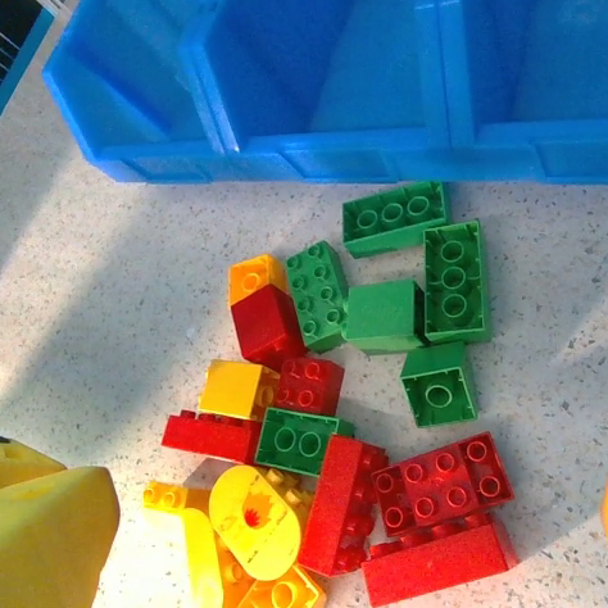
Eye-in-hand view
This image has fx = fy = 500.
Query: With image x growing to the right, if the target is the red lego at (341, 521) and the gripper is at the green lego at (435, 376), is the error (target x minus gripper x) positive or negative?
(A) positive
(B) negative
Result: B
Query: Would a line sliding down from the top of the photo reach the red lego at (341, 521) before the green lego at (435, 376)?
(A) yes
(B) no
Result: B
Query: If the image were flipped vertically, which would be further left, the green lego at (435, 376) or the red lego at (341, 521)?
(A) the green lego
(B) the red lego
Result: B
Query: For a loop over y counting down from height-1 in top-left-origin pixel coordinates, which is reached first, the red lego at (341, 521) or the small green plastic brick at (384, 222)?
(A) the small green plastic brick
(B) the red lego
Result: B
